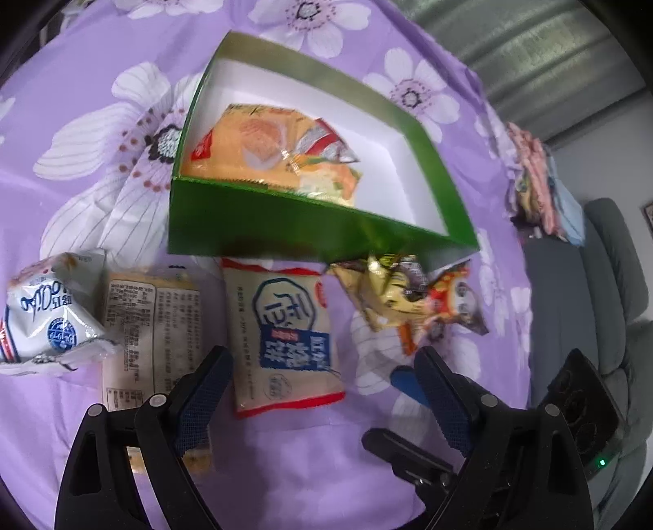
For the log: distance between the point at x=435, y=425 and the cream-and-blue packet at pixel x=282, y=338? 18.5 cm
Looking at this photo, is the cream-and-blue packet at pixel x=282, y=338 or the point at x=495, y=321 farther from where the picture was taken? The more distant is the point at x=495, y=321.
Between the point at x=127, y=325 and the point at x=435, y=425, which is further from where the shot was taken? The point at x=435, y=425 is more distant.
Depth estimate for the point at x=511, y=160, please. Estimated at 51.8 cm.
